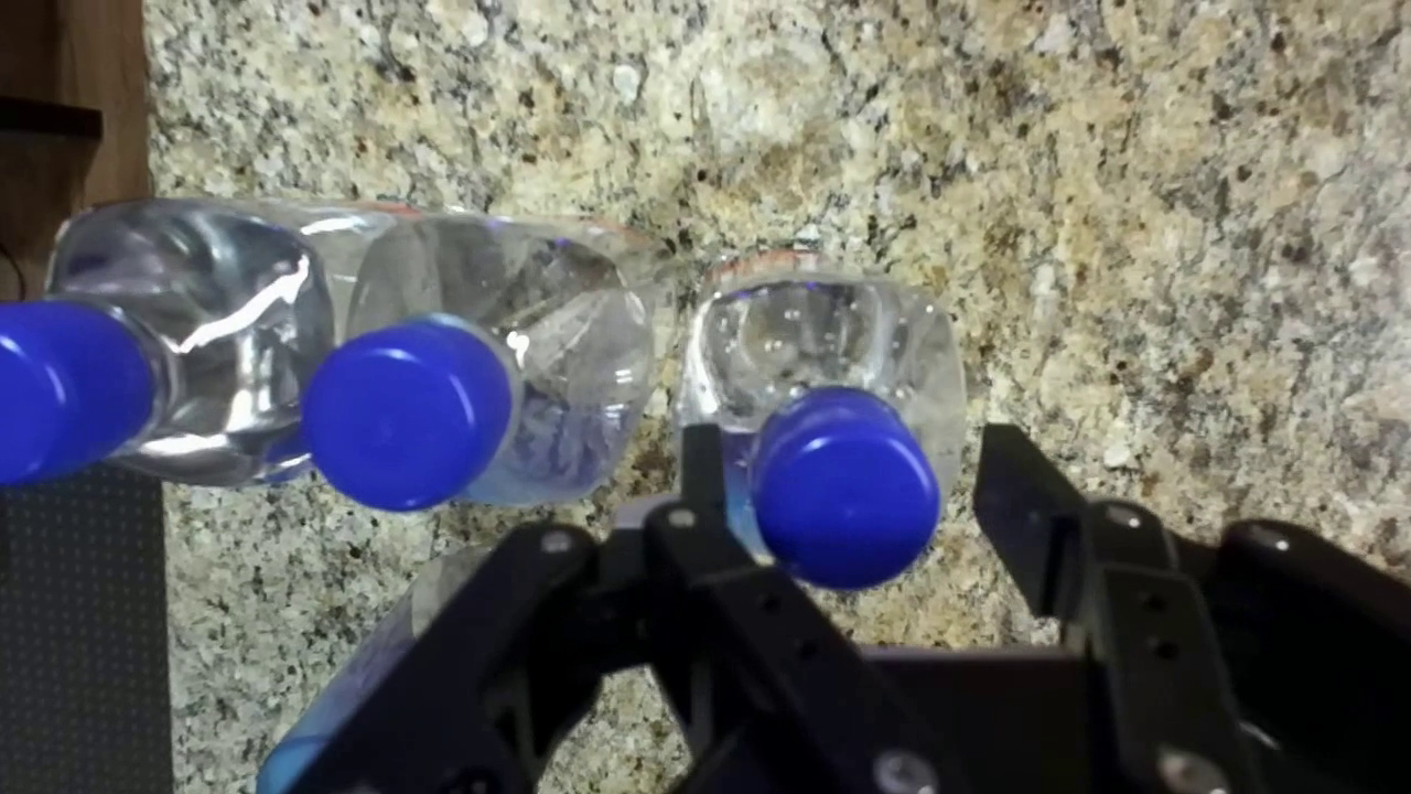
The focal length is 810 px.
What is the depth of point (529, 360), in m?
0.16
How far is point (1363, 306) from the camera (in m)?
0.29
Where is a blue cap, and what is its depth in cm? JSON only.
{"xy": [847, 491], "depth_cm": 12.4}
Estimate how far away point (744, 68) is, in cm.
28.3
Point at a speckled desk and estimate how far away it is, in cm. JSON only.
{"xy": [1159, 222], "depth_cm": 29.0}
